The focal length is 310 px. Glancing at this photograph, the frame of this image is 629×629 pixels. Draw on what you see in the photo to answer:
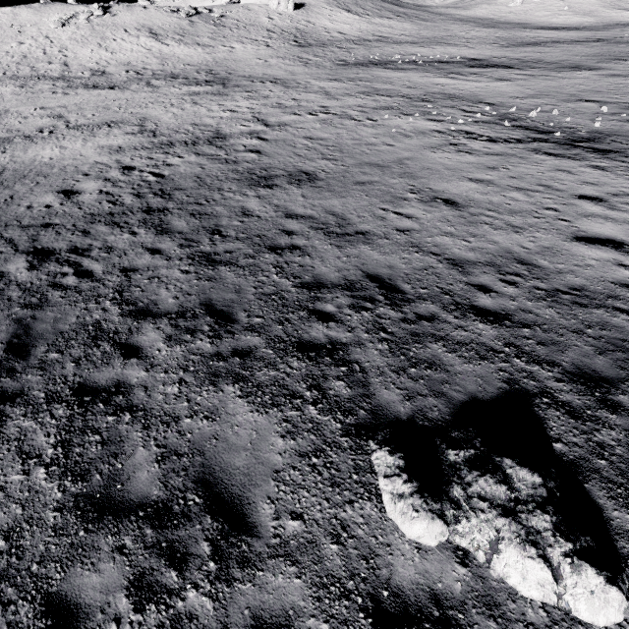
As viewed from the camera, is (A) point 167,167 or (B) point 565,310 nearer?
(B) point 565,310

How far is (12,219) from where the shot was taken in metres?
11.6

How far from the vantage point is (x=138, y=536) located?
161 inches

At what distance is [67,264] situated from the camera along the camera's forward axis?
903 centimetres

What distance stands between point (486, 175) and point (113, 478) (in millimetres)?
15445

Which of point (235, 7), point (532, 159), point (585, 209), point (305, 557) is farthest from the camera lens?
point (235, 7)

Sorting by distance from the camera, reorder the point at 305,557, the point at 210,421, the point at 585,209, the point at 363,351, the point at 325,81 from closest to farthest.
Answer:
the point at 305,557
the point at 210,421
the point at 363,351
the point at 585,209
the point at 325,81

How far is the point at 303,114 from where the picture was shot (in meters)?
20.7

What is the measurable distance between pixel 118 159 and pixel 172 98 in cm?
1259

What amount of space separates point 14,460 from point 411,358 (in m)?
6.78

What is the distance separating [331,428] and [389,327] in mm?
2741

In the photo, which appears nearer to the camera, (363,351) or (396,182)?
(363,351)

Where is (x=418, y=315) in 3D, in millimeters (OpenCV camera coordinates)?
(2361, 34, 7160)

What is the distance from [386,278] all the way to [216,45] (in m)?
49.3

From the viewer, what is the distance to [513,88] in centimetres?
2400

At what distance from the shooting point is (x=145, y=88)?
2762 cm

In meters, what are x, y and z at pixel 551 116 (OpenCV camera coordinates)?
(14.02, -11.70, 18.58)

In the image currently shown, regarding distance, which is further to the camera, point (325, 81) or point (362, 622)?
point (325, 81)

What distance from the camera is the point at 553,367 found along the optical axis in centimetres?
599

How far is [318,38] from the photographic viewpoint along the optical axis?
44.8 meters

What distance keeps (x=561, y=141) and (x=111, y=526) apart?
21.9m

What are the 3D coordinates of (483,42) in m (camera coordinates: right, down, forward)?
(22.94, -36.99, 42.81)

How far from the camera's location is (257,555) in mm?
3887
